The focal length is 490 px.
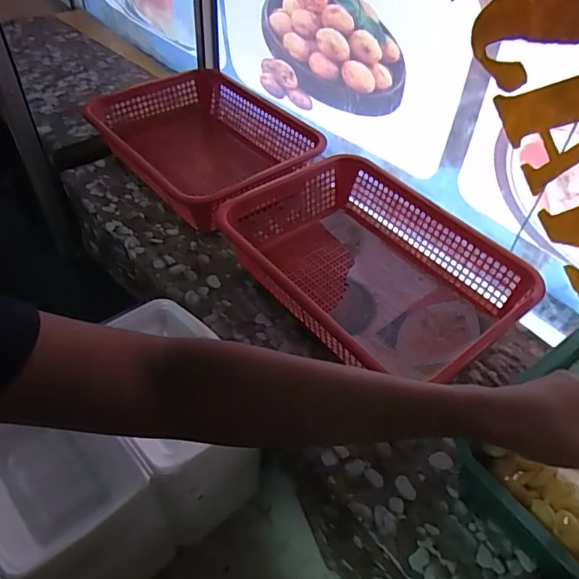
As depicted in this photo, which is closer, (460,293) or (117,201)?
(460,293)

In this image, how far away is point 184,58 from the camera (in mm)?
1233

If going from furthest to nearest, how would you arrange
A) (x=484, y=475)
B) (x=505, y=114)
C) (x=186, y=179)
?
1. (x=186, y=179)
2. (x=505, y=114)
3. (x=484, y=475)

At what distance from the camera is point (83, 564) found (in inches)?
16.74

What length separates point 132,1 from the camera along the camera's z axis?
4.079 feet

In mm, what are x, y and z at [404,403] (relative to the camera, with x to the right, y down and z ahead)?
(84, 83, 362)

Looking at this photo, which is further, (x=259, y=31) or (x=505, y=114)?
(x=259, y=31)

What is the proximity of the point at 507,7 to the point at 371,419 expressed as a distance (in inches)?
16.58

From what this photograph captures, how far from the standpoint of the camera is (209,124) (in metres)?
0.923

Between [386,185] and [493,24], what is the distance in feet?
0.818

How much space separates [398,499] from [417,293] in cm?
27.4

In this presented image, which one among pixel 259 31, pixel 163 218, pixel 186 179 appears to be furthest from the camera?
pixel 259 31

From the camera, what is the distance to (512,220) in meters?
0.806

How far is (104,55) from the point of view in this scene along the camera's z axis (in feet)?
3.540

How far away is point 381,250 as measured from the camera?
712 millimetres

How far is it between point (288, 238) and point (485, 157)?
0.360m

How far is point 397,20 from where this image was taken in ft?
2.634

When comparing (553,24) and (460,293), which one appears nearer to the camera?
(553,24)

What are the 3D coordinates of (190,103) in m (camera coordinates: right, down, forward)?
(-0.186, -0.352, 0.935)

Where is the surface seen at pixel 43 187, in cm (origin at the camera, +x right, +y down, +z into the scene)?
(-44.8, -18.5, 90.3)

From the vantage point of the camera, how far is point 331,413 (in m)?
0.372

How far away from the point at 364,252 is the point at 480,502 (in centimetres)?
35.4

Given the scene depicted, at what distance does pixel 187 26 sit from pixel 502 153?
80.9 centimetres
